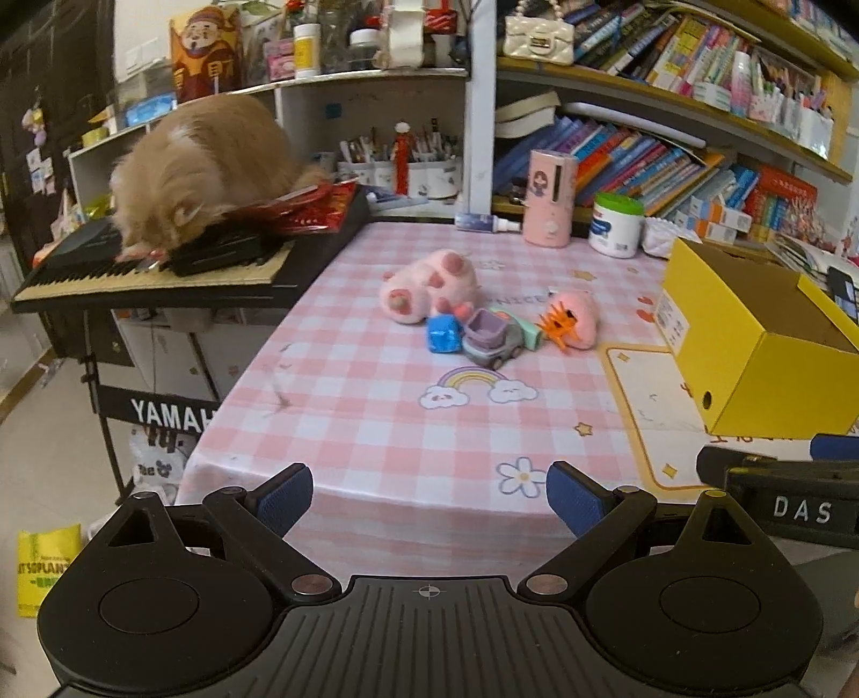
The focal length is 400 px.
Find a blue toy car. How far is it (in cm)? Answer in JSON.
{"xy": [444, 334], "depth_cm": 39.6}
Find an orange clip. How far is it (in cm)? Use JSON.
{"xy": [558, 326], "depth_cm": 40.0}
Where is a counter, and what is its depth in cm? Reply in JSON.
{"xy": [376, 419], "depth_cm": 33.4}
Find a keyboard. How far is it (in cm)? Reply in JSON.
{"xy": [161, 274], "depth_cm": 55.9}
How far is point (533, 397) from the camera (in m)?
0.357
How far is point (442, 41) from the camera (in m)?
0.598
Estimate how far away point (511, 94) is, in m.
0.670
